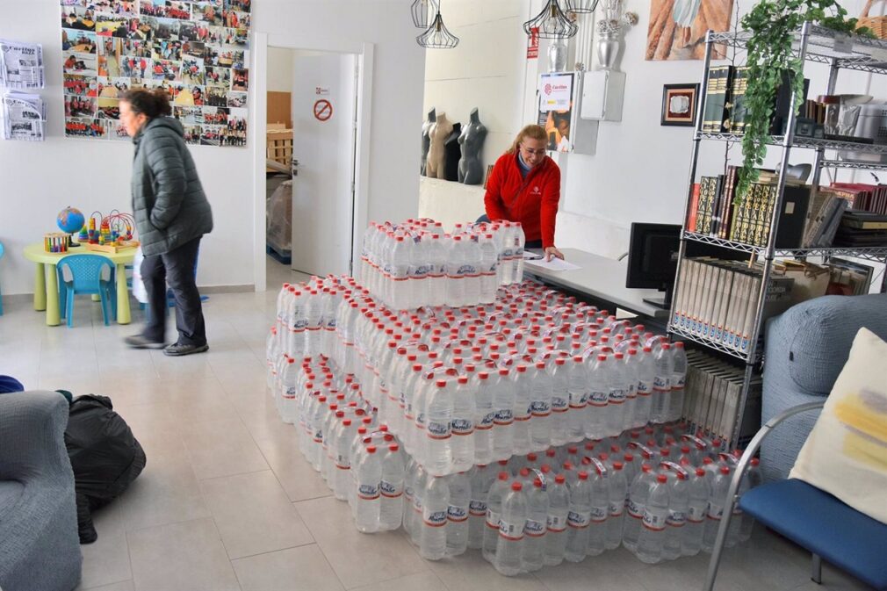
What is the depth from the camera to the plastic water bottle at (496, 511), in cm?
277.5
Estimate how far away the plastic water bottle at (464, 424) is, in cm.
263.1
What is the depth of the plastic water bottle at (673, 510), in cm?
289.5
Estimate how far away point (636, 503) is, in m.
2.92
